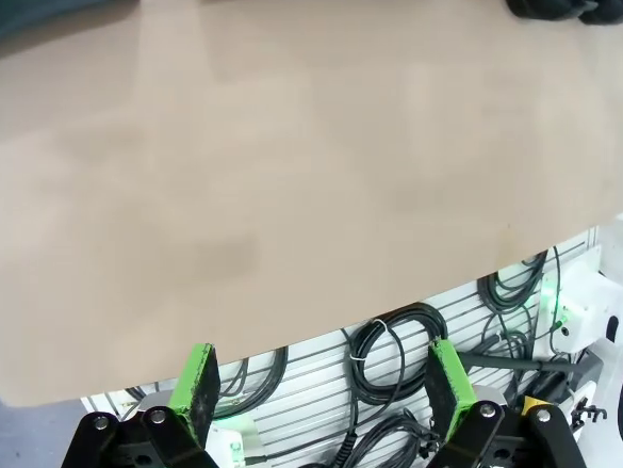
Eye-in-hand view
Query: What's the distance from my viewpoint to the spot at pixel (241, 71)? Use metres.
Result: Approximately 0.284 metres
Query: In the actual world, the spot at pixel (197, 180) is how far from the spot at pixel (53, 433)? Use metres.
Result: Approximately 1.581 metres
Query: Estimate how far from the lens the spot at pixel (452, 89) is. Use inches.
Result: Approximately 13.6 inches
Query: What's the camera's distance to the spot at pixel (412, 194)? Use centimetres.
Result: Approximately 36.0 centimetres
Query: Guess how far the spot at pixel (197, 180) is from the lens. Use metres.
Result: Approximately 0.295 metres
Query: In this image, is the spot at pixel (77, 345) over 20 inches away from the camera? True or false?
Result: False
